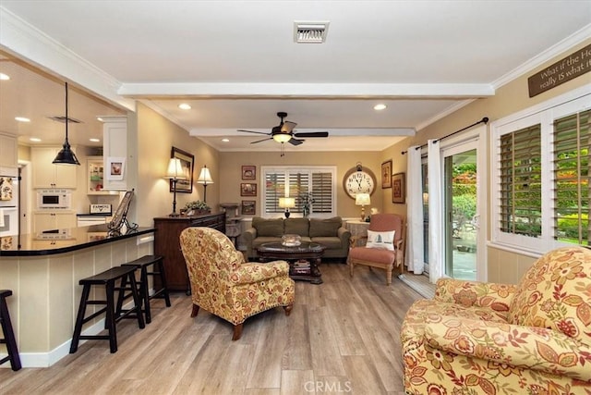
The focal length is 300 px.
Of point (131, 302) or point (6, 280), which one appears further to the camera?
point (131, 302)

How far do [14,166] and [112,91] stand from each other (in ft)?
13.6

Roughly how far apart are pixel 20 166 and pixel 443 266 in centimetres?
835

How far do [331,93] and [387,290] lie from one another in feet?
8.95

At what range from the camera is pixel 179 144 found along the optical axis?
4.92 meters

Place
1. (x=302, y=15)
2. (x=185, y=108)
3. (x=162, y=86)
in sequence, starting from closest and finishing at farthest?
1. (x=302, y=15)
2. (x=162, y=86)
3. (x=185, y=108)

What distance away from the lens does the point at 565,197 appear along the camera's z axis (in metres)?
2.44

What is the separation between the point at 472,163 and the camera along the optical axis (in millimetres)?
3885

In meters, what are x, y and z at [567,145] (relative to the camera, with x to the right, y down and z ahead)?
(2.20, -0.42, 2.41)

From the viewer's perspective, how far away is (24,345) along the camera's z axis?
2.33 m

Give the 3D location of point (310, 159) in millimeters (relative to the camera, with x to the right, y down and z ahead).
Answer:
(368, -914, 7211)

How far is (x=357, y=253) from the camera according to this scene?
475 centimetres

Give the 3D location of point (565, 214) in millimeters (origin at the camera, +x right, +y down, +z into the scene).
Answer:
(2217, 136, 2453)

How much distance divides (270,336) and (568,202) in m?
2.77

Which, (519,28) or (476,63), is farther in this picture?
(476,63)

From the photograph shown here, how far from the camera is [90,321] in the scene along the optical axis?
111 inches

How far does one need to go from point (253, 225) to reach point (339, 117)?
3.05m

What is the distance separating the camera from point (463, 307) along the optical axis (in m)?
2.14

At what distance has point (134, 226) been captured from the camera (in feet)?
11.7

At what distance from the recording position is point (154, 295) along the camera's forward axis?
3.39m

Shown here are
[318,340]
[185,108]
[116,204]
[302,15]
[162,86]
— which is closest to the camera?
[302,15]

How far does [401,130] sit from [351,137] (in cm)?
89

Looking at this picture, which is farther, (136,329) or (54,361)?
(136,329)
